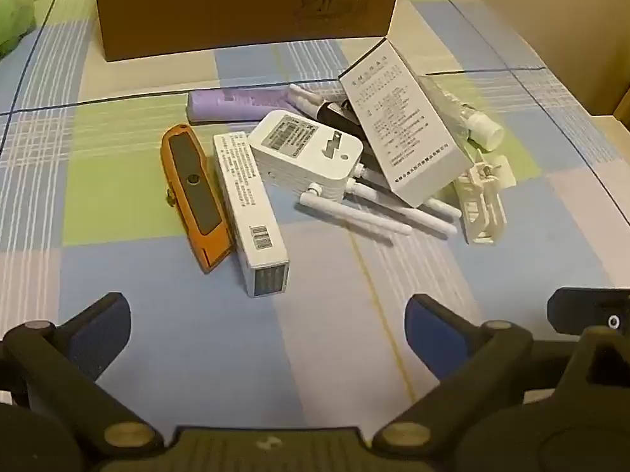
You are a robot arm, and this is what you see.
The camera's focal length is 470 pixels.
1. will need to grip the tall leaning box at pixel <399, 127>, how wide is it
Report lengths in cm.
about 5.9 centimeters
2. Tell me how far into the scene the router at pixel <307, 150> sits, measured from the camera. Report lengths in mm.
about 371 millimeters
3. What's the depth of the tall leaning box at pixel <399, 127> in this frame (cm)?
about 35.0 centimeters
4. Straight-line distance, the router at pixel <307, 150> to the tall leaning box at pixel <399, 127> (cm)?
about 7.4 centimeters
